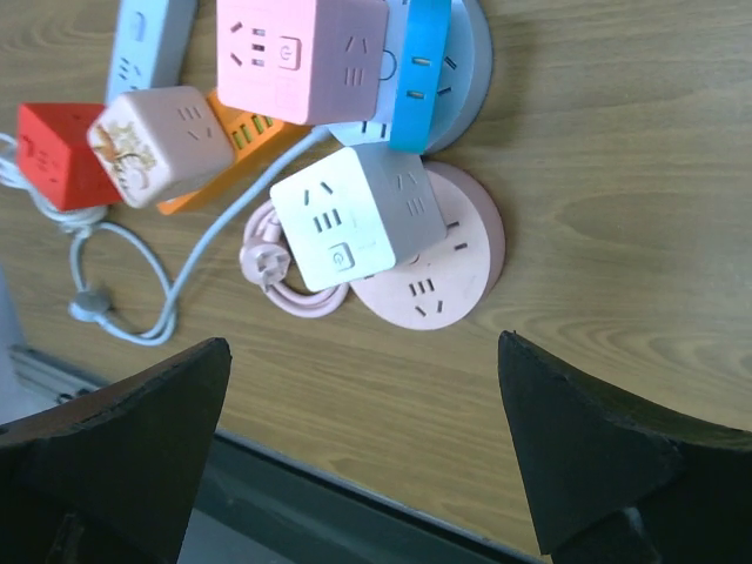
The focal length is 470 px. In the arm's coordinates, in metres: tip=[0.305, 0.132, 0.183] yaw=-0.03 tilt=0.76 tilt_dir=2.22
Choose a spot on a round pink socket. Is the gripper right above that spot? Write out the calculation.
Round pink socket: pixel (429, 293)
Going straight down, the gripper lands at: (486, 258)
Gap right in the picture: about -0.033 m
Gap up in the picture: about -0.026 m
Picture right, in the arm's axes = (cos(yaw), sin(yaw)) = (cos(-0.03), sin(-0.03)) = (1.000, -0.030)
Picture up, in the arm's axes = (-sin(yaw), cos(yaw)) = (0.030, 1.000)
Move = gap right * picture right + gap up * picture up = -0.033 * (1.000, -0.030) + (-0.026) * (0.030, 1.000) = (-0.034, -0.025) m
Goal = tip + move = (0.305, 0.132) + (-0.034, -0.025) = (0.271, 0.107) m
Distance to move = sqrt((-0.034)^2 + (-0.025)^2) = 0.042 m
Lined up (within 0.02 m)? 0.042 >= 0.02, so no
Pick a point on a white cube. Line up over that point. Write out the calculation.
White cube: pixel (158, 138)
Going straight down, the gripper lands at: (486, 258)
Gap right in the picture: about -0.178 m
Gap up in the picture: about 0.065 m
Picture right, in the arm's axes = (cos(yaw), sin(yaw)) = (cos(-0.03), sin(-0.03)) = (1.000, -0.030)
Picture up, in the arm's axes = (-sin(yaw), cos(yaw)) = (0.030, 1.000)
Move = gap right * picture right + gap up * picture up = -0.178 * (1.000, -0.030) + 0.065 * (0.030, 1.000) = (-0.176, 0.070) m
Goal = tip + move = (0.305, 0.132) + (-0.176, 0.070) = (0.129, 0.202) m
Distance to move = sqrt((-0.176)^2 + 0.070^2) = 0.189 m
Lined up before moving (within 0.02 m)? 0.189 >= 0.02, so no
